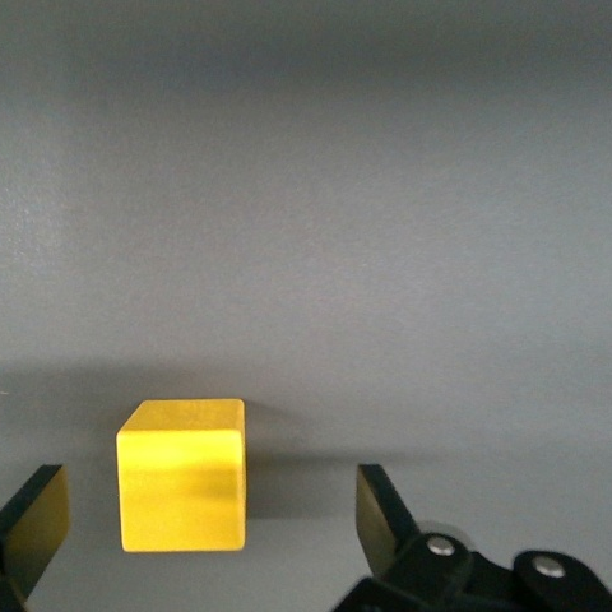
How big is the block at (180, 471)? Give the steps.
True size: about 6.3 cm
Edges: (180, 401), (182, 550)
Size in the image = sqrt((182 - 180)^2 + (550 - 401)^2) = 149 px
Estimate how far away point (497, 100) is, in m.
0.23
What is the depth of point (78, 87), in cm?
23.2
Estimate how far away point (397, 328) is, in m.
0.24
